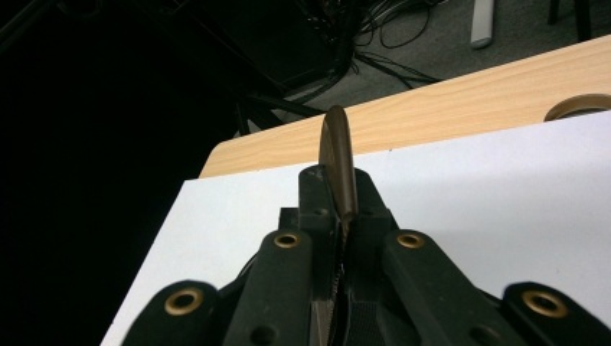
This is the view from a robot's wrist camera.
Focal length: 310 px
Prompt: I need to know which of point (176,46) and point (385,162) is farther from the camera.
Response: point (176,46)

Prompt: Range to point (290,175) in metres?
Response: about 0.393 m

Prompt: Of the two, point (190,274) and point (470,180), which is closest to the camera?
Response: point (470,180)

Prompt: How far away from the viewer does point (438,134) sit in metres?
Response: about 0.312 m

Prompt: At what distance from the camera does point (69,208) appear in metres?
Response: about 1.026 m

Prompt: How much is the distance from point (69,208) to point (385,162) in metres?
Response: about 1.124 m

